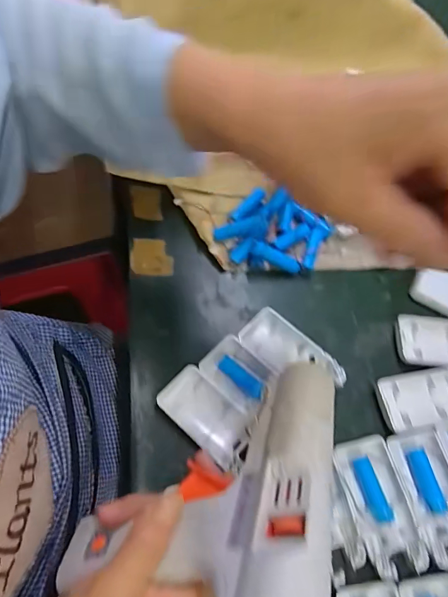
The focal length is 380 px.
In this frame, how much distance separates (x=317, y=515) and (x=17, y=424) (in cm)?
18.2

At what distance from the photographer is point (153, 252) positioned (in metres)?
0.390

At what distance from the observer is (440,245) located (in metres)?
0.186

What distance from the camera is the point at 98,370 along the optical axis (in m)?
0.431

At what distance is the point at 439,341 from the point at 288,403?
0.200 metres

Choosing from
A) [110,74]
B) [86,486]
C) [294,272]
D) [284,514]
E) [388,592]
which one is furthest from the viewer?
[294,272]

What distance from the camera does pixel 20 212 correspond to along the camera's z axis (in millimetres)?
554

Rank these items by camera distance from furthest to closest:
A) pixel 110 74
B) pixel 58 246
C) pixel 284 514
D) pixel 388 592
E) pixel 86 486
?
pixel 58 246
pixel 86 486
pixel 388 592
pixel 110 74
pixel 284 514

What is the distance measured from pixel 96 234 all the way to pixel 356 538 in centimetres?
55.6

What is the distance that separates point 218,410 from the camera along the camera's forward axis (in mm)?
315

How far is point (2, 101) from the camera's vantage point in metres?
0.222

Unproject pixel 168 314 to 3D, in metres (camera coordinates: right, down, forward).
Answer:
(-0.054, 0.017, 0.370)

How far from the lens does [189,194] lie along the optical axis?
15.68 inches

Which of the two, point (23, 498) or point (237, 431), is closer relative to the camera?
point (23, 498)

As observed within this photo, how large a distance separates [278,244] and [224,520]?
263 mm

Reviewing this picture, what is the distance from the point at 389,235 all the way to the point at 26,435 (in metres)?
0.246

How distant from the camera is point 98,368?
0.432 meters

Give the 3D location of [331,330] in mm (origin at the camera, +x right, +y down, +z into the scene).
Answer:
(101, 32, 365)

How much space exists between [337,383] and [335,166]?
0.200 m

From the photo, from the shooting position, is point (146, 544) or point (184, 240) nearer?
point (146, 544)

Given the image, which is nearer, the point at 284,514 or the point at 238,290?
the point at 284,514

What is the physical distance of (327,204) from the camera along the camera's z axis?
0.640 ft

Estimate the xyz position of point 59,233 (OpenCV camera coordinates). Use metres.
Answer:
(-0.256, -0.098, 0.602)
